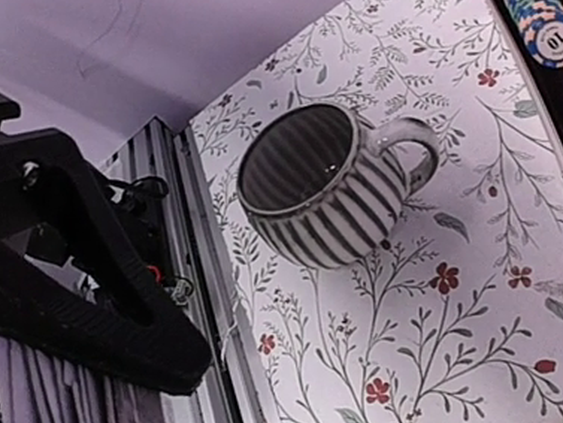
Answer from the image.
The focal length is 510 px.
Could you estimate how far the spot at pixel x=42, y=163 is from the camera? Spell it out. twelve centimetres
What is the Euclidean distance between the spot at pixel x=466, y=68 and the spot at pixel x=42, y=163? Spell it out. thirty-four centimetres
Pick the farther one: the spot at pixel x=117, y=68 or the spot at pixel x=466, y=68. the spot at pixel x=117, y=68
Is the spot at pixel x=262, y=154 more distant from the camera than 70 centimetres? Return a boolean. false
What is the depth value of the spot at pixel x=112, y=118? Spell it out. sixty-one centimetres
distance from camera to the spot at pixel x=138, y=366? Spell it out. nine centimetres
